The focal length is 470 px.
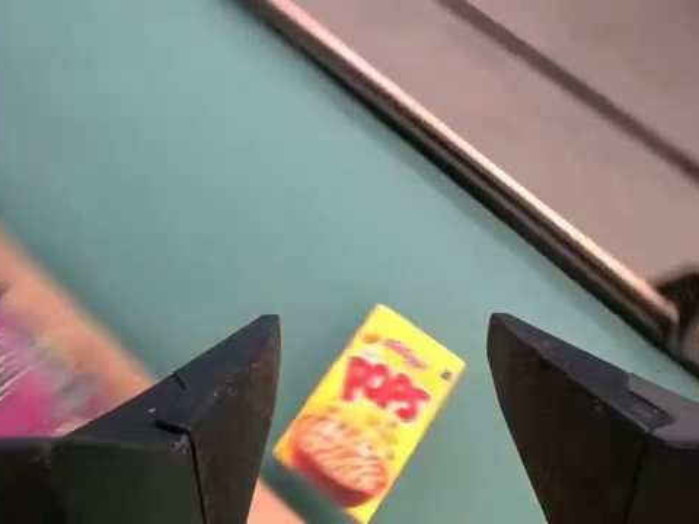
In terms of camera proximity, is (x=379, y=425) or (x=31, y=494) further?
(x=379, y=425)

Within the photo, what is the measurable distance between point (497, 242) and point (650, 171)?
1236 millimetres

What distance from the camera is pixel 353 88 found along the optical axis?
1.418 ft

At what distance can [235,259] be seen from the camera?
1.207 feet

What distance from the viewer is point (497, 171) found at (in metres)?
0.398

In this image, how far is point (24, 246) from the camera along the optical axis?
360mm

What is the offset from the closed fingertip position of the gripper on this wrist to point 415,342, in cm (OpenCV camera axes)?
(3.2, 3.4, 20.3)

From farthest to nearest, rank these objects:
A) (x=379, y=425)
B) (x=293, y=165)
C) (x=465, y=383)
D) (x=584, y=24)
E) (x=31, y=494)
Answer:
(x=584, y=24)
(x=293, y=165)
(x=465, y=383)
(x=379, y=425)
(x=31, y=494)

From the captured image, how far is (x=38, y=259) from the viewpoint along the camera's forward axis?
35.7cm

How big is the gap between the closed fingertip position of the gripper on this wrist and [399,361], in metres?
0.204

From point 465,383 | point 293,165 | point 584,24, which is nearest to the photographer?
point 465,383

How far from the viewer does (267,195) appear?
0.389 m

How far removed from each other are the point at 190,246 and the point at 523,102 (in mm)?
1292

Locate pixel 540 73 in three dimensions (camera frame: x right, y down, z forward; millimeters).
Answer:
(595, -586, 1459)

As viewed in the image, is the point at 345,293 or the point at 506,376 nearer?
the point at 506,376

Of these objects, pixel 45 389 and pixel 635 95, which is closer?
pixel 45 389

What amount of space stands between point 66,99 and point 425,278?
13.53 inches

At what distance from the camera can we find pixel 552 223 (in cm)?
38.5

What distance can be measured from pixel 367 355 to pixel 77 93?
13.42 inches

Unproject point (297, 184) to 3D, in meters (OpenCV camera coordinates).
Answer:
(-0.043, -0.065, 0.395)

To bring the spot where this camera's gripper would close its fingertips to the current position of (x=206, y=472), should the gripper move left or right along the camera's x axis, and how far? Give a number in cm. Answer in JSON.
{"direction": "left", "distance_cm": 3.1}

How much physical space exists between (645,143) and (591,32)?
1.404ft

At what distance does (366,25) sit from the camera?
1353 mm

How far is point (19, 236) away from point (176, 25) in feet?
0.782

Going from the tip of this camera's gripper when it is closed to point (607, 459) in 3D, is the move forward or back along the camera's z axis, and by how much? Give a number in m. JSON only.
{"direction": "back", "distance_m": 0.044}

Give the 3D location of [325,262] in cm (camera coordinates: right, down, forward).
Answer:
(-1.9, 0.1, 37.2)

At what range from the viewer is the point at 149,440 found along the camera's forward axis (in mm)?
56
